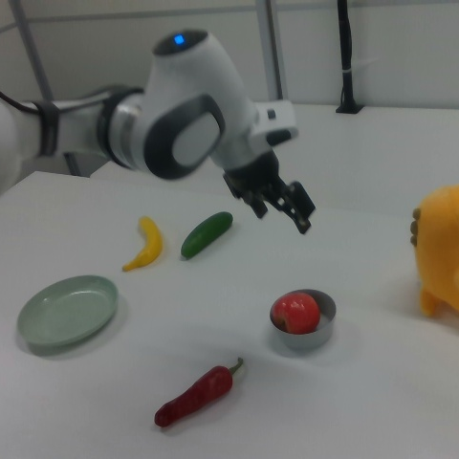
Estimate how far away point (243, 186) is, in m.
0.805
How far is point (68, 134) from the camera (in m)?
0.687
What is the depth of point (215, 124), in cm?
68.1
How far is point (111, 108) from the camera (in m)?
0.690
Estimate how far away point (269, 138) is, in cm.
74.9
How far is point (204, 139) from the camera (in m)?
0.673
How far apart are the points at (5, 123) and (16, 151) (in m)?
0.027
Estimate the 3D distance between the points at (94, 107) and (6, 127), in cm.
18.8
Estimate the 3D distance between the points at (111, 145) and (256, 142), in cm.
18.1
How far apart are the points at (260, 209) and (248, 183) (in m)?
0.139
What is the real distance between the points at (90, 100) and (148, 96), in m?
0.095
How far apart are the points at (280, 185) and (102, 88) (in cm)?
26.9
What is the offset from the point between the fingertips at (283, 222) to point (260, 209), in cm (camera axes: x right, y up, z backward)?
-3.6, 2.0, -1.8
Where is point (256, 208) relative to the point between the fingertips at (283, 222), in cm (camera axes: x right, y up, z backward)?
-4.2, 2.1, -1.0
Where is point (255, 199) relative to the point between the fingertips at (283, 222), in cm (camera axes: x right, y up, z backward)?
-4.4, 3.6, -0.4
